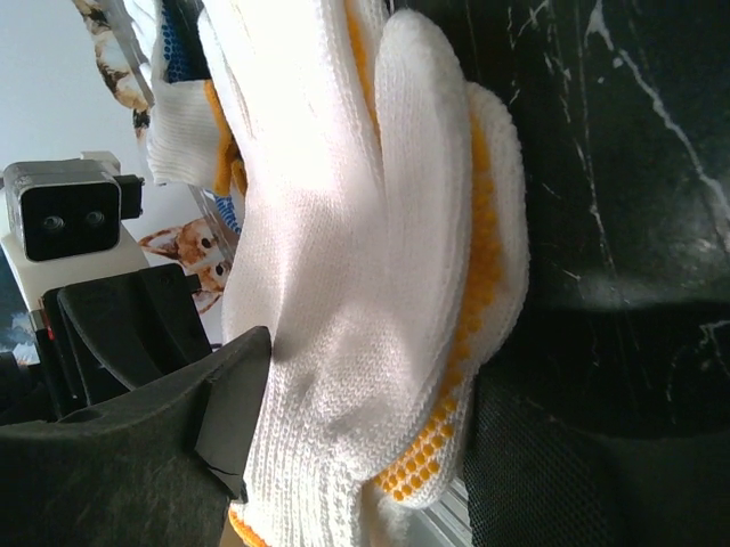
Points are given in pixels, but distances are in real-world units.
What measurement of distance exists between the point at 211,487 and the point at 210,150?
0.736ft

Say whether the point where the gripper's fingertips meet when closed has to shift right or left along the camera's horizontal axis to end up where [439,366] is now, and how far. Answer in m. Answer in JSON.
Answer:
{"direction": "right", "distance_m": 0.018}

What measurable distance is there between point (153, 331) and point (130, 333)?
1.2cm

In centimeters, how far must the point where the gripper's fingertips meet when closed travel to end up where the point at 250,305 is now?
5.1

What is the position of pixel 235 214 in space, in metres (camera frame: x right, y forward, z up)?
(-0.096, 0.331, 0.047)

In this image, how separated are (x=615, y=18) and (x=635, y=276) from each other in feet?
0.138

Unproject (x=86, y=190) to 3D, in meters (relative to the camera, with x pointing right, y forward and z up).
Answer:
(-0.127, 0.202, 0.040)

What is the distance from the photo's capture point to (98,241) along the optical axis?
222mm

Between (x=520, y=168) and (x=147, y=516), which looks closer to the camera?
(x=147, y=516)

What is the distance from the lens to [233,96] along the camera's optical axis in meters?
0.172

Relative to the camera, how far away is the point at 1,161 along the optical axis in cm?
57.2

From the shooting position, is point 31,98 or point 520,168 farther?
point 31,98

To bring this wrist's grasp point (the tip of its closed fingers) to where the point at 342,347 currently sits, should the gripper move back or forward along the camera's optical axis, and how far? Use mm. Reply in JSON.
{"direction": "back", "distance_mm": 24}

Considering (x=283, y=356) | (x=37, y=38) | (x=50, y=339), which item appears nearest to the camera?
(x=283, y=356)

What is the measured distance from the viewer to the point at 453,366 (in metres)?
0.102

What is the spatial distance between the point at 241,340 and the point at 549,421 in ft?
0.277

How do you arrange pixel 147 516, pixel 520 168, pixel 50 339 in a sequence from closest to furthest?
pixel 147 516 → pixel 520 168 → pixel 50 339

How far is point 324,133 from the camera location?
4.79 inches

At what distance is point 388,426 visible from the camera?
10.4 cm

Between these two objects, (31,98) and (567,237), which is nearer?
(567,237)

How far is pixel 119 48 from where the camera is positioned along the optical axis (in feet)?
1.997

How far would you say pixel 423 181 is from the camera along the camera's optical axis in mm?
94

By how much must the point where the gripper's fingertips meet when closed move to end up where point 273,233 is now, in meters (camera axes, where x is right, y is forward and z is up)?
(-0.032, 0.018, 0.036)

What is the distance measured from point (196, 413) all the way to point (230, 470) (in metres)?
0.029

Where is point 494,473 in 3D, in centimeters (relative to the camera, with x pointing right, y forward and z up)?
(2.7, 9.3, -4.1)

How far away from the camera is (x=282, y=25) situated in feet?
0.391

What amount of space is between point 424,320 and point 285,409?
0.060 metres
